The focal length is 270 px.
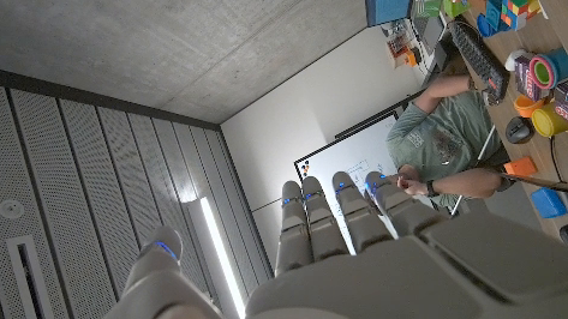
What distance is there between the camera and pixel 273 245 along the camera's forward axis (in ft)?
8.164

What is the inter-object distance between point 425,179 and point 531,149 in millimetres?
583

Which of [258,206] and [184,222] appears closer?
[184,222]

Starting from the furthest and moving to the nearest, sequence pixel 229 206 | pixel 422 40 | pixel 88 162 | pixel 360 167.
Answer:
pixel 229 206, pixel 360 167, pixel 422 40, pixel 88 162

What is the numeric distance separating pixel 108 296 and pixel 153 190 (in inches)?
25.37

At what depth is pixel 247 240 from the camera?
232.7 centimetres

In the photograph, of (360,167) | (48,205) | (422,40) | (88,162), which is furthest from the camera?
(360,167)

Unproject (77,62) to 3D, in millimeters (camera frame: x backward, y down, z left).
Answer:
(-1315, -440, 1038)

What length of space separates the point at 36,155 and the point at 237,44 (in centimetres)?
122.1

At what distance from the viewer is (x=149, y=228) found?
1.481 meters

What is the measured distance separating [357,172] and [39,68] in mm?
1928

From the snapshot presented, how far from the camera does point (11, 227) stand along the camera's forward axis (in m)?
0.936

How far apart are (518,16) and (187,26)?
4.431 ft

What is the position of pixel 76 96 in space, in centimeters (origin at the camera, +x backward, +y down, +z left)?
(-143.3, -31.6, 115.1)

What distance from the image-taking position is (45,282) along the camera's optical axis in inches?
37.24

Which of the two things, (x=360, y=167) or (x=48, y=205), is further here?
(x=360, y=167)

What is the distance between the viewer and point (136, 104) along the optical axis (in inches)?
71.57

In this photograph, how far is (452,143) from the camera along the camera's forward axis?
1399mm

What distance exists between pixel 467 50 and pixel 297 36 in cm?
120.4

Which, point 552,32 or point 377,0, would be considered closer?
point 552,32

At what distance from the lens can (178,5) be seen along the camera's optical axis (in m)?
1.316

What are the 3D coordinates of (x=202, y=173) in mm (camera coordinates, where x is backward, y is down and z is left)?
(-2167, 111, 685)

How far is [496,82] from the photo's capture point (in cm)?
92.4
